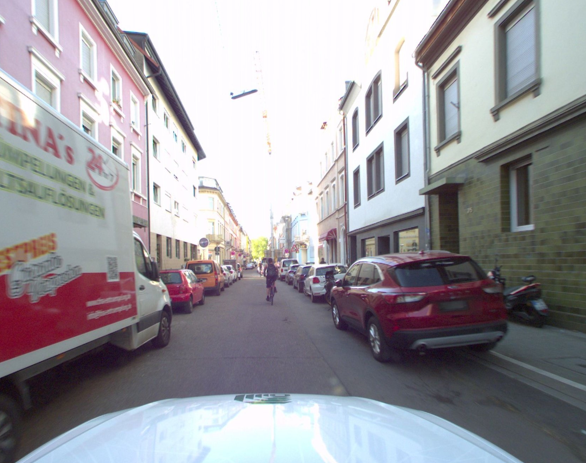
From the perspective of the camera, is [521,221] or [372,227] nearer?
[521,221]

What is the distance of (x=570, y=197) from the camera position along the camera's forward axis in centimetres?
686

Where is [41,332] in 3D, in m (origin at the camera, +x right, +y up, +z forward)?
(-2.15, -0.84, 2.64)

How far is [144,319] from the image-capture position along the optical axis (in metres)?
5.27

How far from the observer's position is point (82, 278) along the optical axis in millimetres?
3384

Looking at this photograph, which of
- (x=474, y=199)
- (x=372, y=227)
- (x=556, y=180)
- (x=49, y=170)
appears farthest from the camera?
(x=372, y=227)

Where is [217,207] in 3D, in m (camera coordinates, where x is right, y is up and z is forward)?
(-11.48, 3.40, 50.47)

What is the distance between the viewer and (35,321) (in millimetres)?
2581

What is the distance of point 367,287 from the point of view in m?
5.95

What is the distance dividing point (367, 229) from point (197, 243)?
1963 centimetres

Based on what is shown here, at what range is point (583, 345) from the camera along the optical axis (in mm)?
5625

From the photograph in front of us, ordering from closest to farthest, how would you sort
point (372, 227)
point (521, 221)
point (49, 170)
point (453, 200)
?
1. point (49, 170)
2. point (521, 221)
3. point (453, 200)
4. point (372, 227)

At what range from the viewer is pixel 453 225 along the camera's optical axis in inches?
450

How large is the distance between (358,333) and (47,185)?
21.1 feet

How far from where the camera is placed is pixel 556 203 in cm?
718

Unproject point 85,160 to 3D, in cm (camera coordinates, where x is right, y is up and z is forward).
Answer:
(-238, 80, 376)

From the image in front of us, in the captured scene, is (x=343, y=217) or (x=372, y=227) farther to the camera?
(x=343, y=217)

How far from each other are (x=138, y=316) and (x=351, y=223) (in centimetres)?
1825

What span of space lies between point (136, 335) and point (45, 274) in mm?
2534

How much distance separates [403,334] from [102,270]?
4036 millimetres

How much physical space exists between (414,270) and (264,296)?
11459 millimetres

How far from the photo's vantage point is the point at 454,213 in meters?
11.4

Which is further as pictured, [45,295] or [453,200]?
[453,200]
